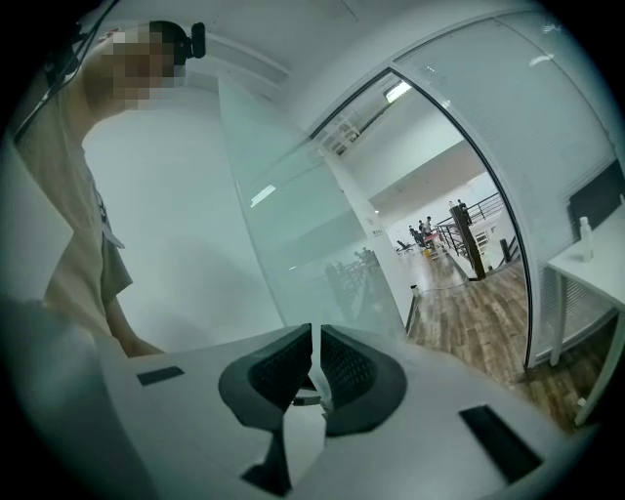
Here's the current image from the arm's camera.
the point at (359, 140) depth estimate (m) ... 2.39
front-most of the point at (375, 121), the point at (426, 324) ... point at (426, 324)
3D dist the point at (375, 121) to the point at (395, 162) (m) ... 0.90
